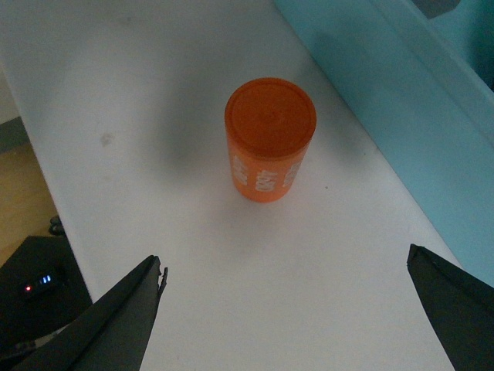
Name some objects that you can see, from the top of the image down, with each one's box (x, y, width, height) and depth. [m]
- light blue bin: [276, 0, 218, 286], 0.158 m
- orange plastic bottle: [225, 78, 91, 125], 0.148 m

